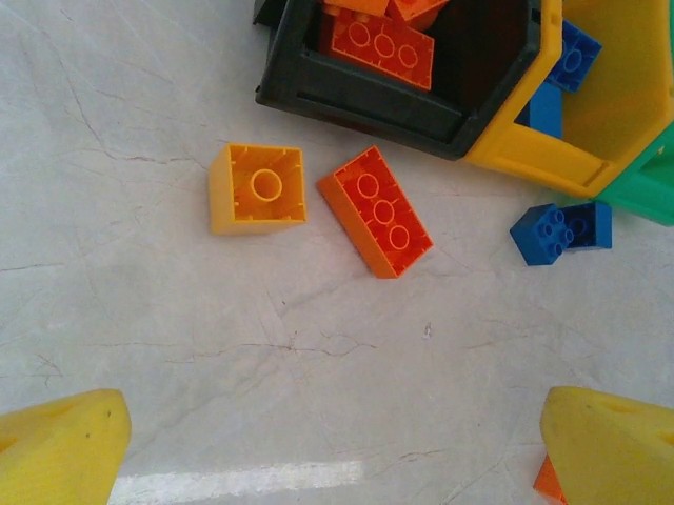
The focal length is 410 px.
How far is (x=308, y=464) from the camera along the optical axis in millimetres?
208

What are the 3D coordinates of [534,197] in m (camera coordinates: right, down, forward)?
(0.151, -0.042, 0.305)

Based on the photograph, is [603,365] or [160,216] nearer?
[160,216]

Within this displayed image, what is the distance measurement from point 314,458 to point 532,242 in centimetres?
19.7

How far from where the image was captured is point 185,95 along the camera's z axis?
0.194 metres

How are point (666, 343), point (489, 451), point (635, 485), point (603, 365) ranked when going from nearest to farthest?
point (635, 485), point (489, 451), point (603, 365), point (666, 343)

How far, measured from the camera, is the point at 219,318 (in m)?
0.193

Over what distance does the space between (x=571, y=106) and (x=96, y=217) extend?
314 mm

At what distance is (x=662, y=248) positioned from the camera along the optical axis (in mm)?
386

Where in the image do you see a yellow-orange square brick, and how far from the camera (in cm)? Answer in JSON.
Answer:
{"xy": [258, 188], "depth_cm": 17.3}

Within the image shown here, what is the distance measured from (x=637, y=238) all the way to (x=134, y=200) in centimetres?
40.7

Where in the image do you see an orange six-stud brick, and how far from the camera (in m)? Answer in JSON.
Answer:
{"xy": [376, 210], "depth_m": 0.223}

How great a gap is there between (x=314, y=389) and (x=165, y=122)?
0.488ft

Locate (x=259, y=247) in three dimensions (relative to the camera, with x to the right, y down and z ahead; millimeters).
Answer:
(-35, -3, 205)

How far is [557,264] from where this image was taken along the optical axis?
312 mm

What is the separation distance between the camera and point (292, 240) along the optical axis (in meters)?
0.213

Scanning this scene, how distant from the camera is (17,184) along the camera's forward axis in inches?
6.34

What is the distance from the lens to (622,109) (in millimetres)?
266

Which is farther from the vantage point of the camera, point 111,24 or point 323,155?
point 323,155
